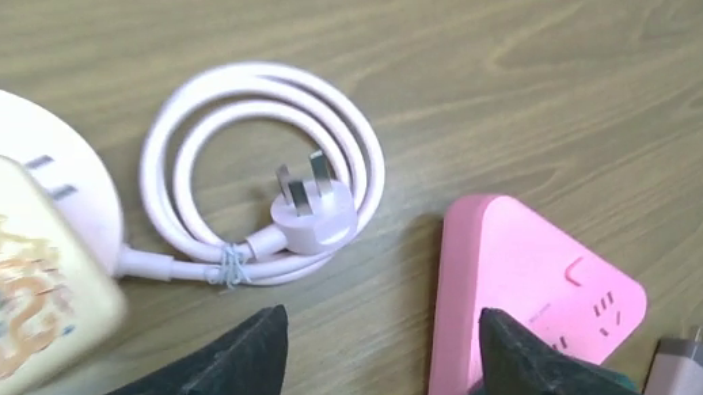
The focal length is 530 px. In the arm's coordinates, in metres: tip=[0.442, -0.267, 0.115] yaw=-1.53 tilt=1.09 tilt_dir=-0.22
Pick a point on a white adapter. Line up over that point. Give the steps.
White adapter: at (688, 375)
Going straight down, the gripper lands at: (287, 325)
Offset right in the picture ≈ 0.240 m
Offset up in the picture ≈ -0.032 m
Picture right, in the arm's axes = (cos(yaw), sin(yaw)) = (cos(-1.53), sin(-1.53)) = (0.041, -0.999)
Picture up, in the arm's axes = (-sin(yaw), cos(yaw)) = (0.999, 0.041)
Move = offset right × picture right + offset up × picture up = 0.240 × (0.041, -0.999) + (-0.032) × (0.999, 0.041) = (-0.022, -0.241) m
Goal = tip + move = (0.442, -0.267) + (-0.022, -0.241) = (0.420, -0.508) m
Distance to move = √((-0.022)² + (-0.241)²) = 0.242 m
Already lined up (within 0.02 m)? 0.242 ≥ 0.02, so no
